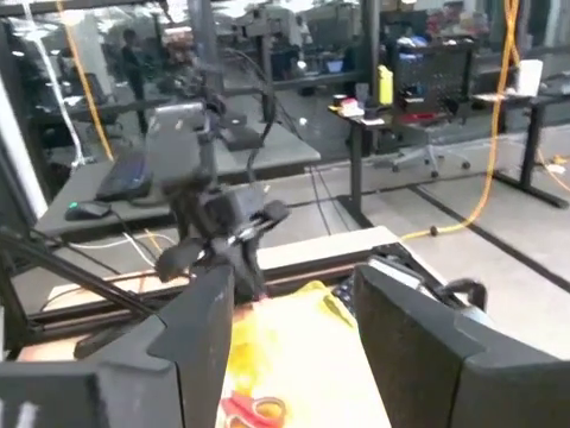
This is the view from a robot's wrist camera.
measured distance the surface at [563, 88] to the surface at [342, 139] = 1.78 metres.
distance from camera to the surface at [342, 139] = 3.85 metres.
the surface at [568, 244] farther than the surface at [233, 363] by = 1.81 metres.
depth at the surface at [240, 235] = 0.46 metres.
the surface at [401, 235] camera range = 2.62 metres.
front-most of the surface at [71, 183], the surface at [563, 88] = The surface at [71, 183].
